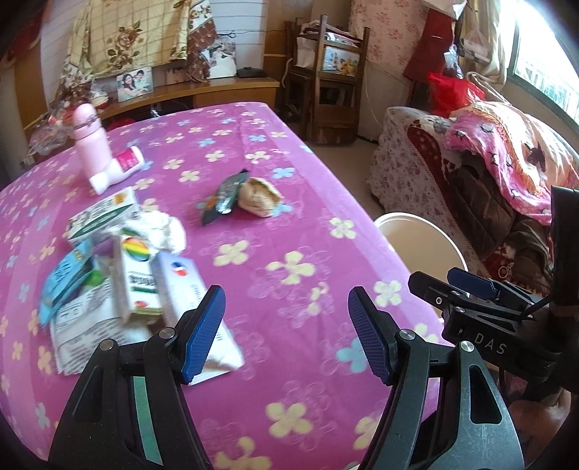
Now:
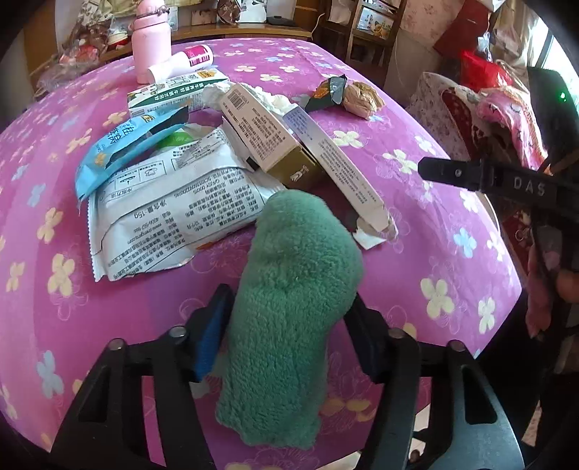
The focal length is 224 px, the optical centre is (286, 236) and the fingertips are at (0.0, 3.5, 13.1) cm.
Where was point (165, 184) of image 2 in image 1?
[80, 326]
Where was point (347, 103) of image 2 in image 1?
[242, 206]
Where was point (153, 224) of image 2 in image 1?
[79, 349]
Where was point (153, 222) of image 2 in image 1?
[78, 348]
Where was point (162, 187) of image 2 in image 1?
[78, 328]
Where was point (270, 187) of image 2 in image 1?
[137, 328]
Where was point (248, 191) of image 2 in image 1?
[122, 334]
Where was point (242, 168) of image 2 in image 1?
[117, 317]
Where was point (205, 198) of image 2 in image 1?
[99, 338]
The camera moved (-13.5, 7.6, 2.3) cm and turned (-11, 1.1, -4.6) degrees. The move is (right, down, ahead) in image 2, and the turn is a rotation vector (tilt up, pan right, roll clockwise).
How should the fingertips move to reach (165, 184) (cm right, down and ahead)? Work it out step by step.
In image 1: (80, 326)
Lens distortion: too large to triangulate
Depth ≈ 11.5 cm
Right of the camera ≈ -7.2 cm
Down from the camera ≈ -3.1 cm
Offset = (right, down, depth) − fingertips = (-7.2, -3.1, 11.5) − (0.0, 3.5, 13.1) = (-7.2, -6.6, -1.6) cm
Would the fingertips close on that exact spot? no
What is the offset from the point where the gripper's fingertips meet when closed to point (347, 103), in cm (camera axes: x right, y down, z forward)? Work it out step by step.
In image 1: (242, 206)
Lens distortion: too large to triangulate
Depth ≈ 24.5 cm
Right of the camera ≈ 7.8 cm
Down from the camera ≈ -17.2 cm
Offset = (right, down, depth) − fingertips = (7.8, -17.2, 24.5) − (0.0, 3.5, 13.1) = (7.8, -20.7, 11.4) cm
Would the fingertips close on that exact spot? no
